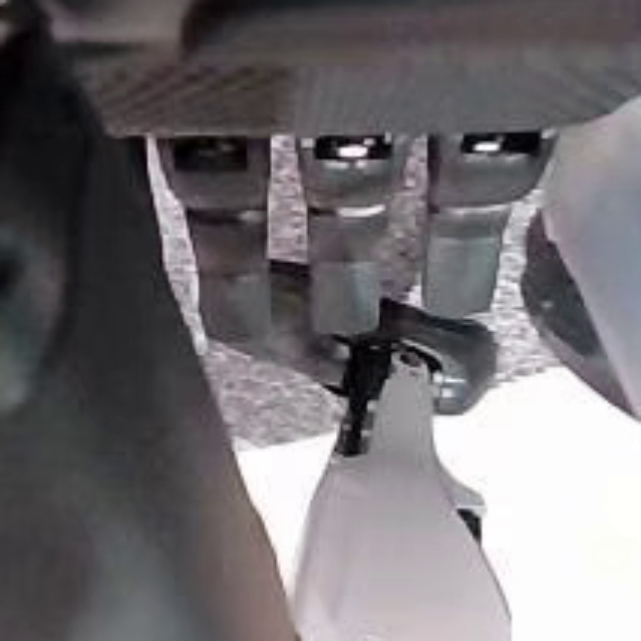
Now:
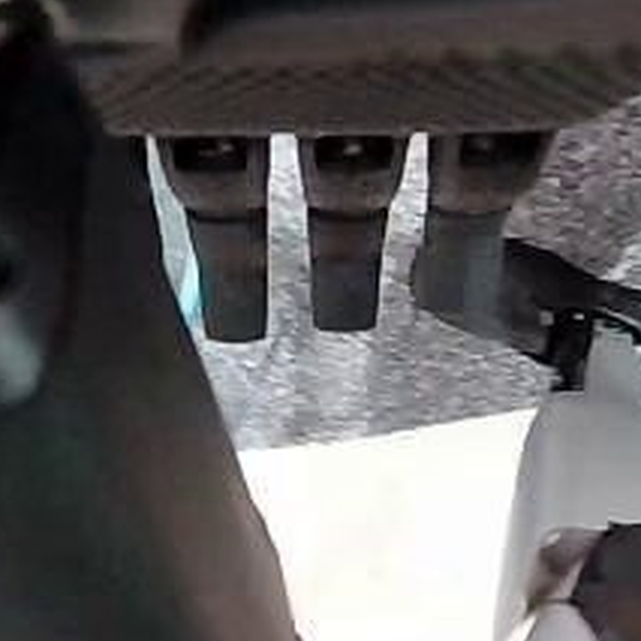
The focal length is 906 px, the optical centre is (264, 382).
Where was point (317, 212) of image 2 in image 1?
on the gripper
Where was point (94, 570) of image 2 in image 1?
on the gripper
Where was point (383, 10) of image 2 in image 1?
on the gripper
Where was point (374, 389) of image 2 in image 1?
hidden
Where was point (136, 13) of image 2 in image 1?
on the gripper
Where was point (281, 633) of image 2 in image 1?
on the gripper
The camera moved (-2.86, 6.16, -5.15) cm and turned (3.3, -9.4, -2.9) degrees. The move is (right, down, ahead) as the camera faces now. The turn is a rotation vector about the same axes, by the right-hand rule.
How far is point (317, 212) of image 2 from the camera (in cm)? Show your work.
Match in image 1: it moves with the camera, so can't triangulate
Estimated depth ≈ 17.2 cm
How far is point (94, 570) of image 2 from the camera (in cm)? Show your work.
Match in image 1: it moves with the camera, so can't triangulate
Estimated depth ≈ 6.9 cm
